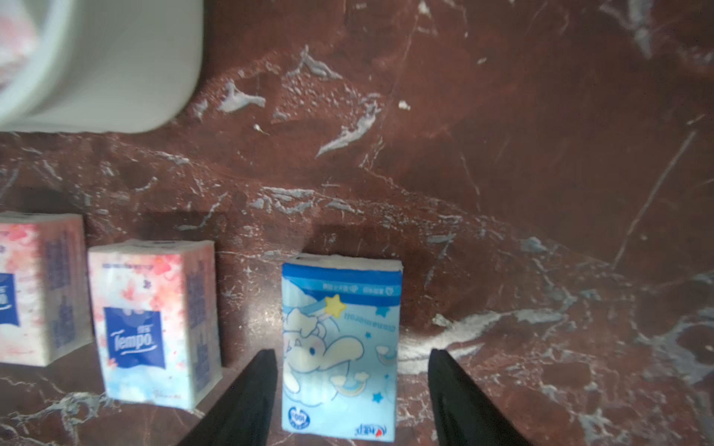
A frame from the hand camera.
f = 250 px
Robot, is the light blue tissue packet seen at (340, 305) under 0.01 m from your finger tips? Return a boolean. false
